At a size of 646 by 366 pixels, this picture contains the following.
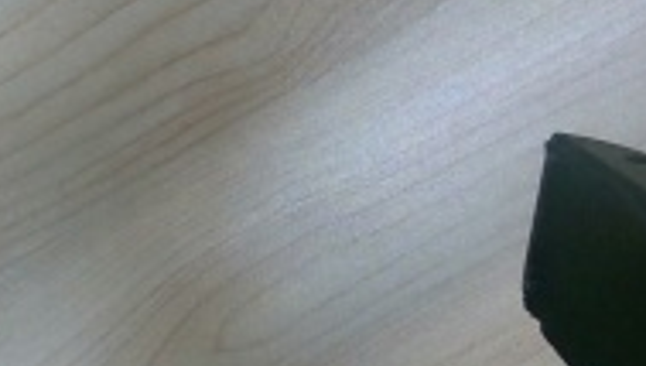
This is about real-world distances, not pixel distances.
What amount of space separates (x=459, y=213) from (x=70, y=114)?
9.7 cm

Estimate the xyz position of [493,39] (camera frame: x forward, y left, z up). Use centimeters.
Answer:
(18.5, -3.9, 3.4)

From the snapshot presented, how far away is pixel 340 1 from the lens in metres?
0.175

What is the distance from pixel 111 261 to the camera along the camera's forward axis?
173 mm

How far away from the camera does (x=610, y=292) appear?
9.6 centimetres

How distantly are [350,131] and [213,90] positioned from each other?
3.4 cm

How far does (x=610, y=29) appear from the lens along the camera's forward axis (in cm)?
19.1

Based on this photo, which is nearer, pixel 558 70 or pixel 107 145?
pixel 107 145

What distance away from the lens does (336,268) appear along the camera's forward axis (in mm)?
186

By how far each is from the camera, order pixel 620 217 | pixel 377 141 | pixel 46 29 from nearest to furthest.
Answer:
1. pixel 620 217
2. pixel 46 29
3. pixel 377 141

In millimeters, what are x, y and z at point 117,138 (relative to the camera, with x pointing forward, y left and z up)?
(168, 48, 10)

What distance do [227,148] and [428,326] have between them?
6.9 centimetres

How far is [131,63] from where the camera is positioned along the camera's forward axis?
6.55 inches

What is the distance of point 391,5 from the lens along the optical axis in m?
0.178

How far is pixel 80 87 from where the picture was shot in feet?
0.540

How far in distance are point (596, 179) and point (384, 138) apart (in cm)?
8.7

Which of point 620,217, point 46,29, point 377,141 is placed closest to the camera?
point 620,217

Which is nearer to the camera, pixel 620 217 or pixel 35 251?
pixel 620 217

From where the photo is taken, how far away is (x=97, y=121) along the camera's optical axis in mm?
167

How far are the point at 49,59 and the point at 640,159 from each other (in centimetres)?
12.1

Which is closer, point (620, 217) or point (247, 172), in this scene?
point (620, 217)

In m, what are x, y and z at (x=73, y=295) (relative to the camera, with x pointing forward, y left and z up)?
(0.172, 0.060, -0.027)

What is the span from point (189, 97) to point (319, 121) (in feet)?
0.103
